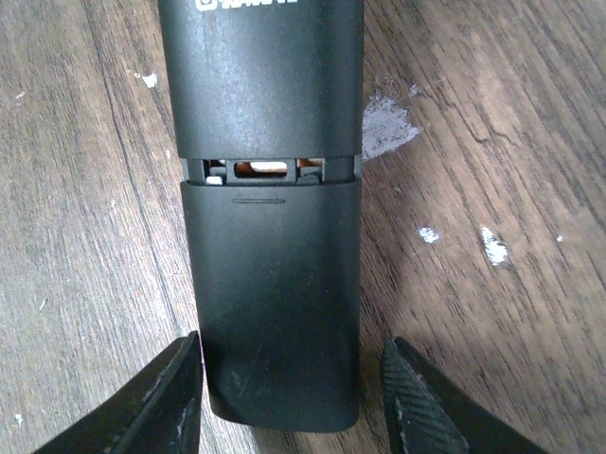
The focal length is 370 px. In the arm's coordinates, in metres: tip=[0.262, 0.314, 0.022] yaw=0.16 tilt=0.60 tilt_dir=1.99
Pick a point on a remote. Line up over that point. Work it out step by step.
Remote: at (270, 312)
Where the gripper would land: (307, 360)
Offset right in the picture ≈ -0.006 m
Offset up in the picture ≈ 0.014 m
Picture right, in the arm's axes = (cos(yaw), sin(yaw)) = (cos(0.16), sin(0.16)) = (0.987, 0.159)
Picture up, in the arm's axes = (-sin(yaw), cos(yaw)) = (-0.159, 0.987)
Move = offset right · picture right + offset up · picture up = -0.006 · (0.987, 0.159) + 0.014 · (-0.159, 0.987) = (-0.008, 0.013) m
Target = tip + move = (0.262, 0.314) + (-0.008, 0.013) = (0.254, 0.327) m
Length of the move = √((-0.008)² + 0.013²) = 0.015 m
Lined up before moving (within 0.02 m)? 0.015 < 0.02, so yes
